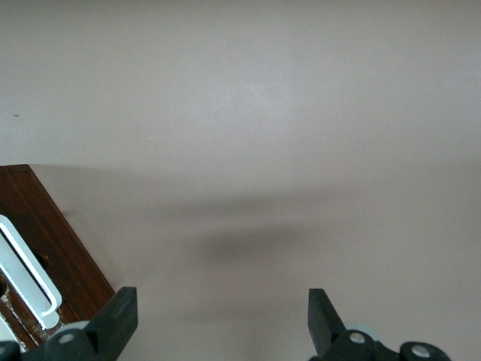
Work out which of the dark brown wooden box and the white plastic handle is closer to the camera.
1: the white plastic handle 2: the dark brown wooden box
1
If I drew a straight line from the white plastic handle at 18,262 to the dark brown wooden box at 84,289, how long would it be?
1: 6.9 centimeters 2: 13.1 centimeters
2
